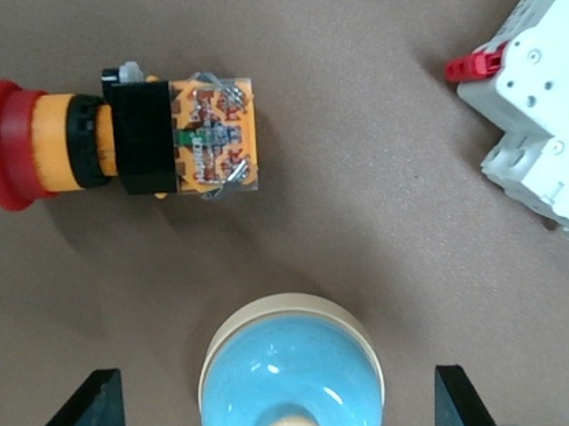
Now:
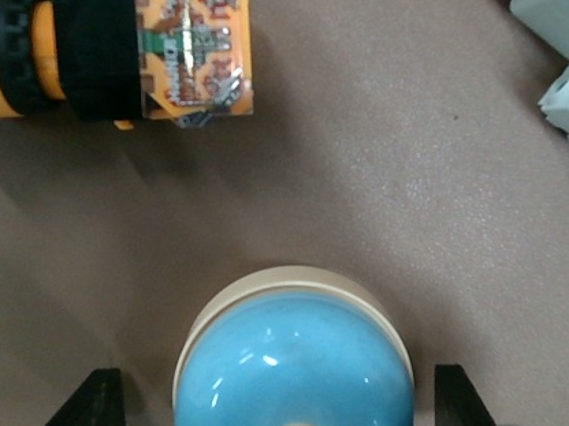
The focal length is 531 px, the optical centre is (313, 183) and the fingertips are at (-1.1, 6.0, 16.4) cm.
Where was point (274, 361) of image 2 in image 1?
[276, 369]
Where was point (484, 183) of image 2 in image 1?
[439, 227]
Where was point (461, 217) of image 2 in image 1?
[421, 254]
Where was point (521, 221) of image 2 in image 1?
[469, 256]
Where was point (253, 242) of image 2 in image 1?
[260, 273]
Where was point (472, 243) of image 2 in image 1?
[430, 274]
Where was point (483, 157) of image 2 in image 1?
[438, 207]
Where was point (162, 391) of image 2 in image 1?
[190, 391]
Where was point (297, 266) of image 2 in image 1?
[293, 293]
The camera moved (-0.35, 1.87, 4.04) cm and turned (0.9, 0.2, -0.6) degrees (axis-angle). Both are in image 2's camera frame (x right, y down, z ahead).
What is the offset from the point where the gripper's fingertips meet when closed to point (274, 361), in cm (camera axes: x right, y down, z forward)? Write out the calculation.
Match in image 1: (276, 369)
Lens distortion: small
Without the rotation = (276, 369) rotated by (-0.9, -0.2, 0.6) degrees = (272, 378)
Disparity in y = 378 - 361 = 17 px
Pixels from centre = 378 - 183 = 195 px
Depth = (focal length * move down - pixels from centre * move ahead) / disparity = (531 * 1.87 - 195 * 4.04) / 17 = (992.97 - 787.8) / 17 = 205.17 / 17 = 12.1 cm
Right of the camera = (x - centre x) * depth / focal length = (274 - 313) * 12.1 / 531 = -0.9 cm
Down from the camera = (y - centre y) * depth / focal length = (361 - 183) * 12.1 / 531 = 4.1 cm
Offset = (right, down, depth) - fingertips = (-0.9, 4.1, 12.1) - (-1.1, 6.0, 16.4) = (0.2, -1.9, -4.3) cm
Between the fingers? no
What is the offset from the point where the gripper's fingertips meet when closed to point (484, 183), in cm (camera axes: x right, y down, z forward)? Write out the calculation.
Match in image 1: (439, 227)
Lens distortion: small
Without the rotation = (439, 227) rotated by (-0.9, -0.2, 0.6) degrees = (437, 237)
Disparity in y = 237 - 183 = 54 px
Pixels from centre = 237 - 183 = 54 px
Depth = (focal length * move down - pixels from centre * move ahead) / disparity = (531 * 1.87 - 54 * 4.04) / 54 = (992.97 - 218.16) / 54 = 774.81 / 54 = 14.3 cm
Right of the camera = (x - centre x) * depth / focal length = (484 - 313) * 14.3 / 531 = 4.6 cm
Down from the camera = (y - centre y) * depth / focal length = (183 - 183) * 14.3 / 531 = 0.0 cm
Offset = (right, down, depth) - fingertips = (4.6, 0.0, 14.3) - (-1.1, 6.0, 16.4) = (5.7, -6.0, -2.1) cm
Between the fingers? no
